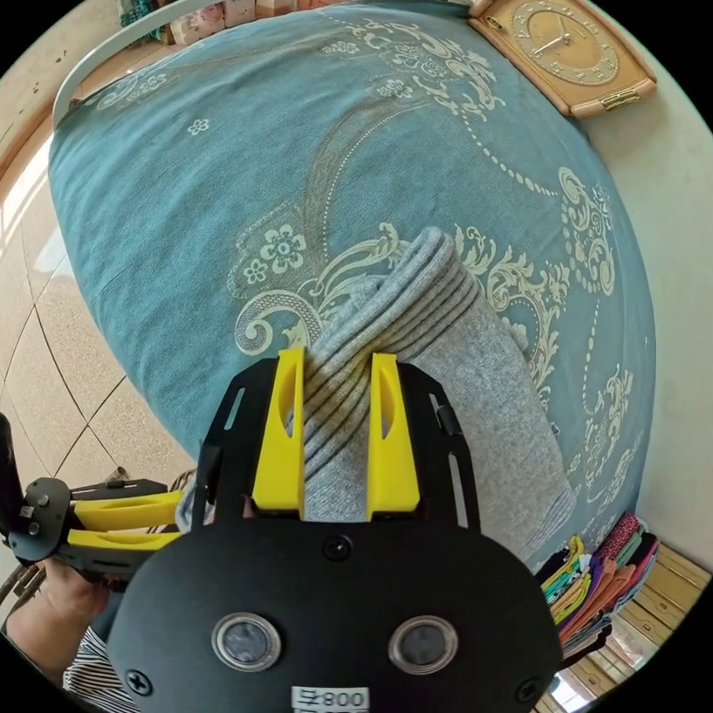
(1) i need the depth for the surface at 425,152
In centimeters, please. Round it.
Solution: Approx. 18 centimeters
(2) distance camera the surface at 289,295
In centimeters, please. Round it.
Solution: Approx. 17 centimeters
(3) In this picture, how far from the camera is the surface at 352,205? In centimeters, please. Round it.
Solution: Approx. 18 centimeters
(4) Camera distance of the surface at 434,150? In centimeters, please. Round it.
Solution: Approx. 19 centimeters
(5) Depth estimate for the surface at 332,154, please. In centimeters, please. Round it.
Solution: Approx. 17 centimeters
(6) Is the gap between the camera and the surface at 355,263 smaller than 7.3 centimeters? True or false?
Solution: False
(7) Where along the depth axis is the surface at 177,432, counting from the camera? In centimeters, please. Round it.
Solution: Approx. 16 centimeters
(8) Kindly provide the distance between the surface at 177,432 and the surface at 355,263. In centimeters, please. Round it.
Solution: Approx. 20 centimeters
